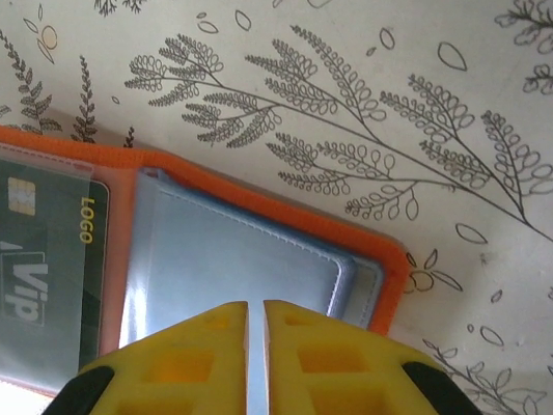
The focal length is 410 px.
* **lateral correction for the seated credit card at 21,251:** Left.
* **lateral correction for the card holder at 175,239:** Left.
* **gripper advance to level with the seated credit card at 21,251:** 34mm.
* **required vertical fingertip shift to the card holder at 175,239, wrist frame:** 4mm up.
* **the card holder at 175,239 axial distance ahead of gripper:** 27mm.
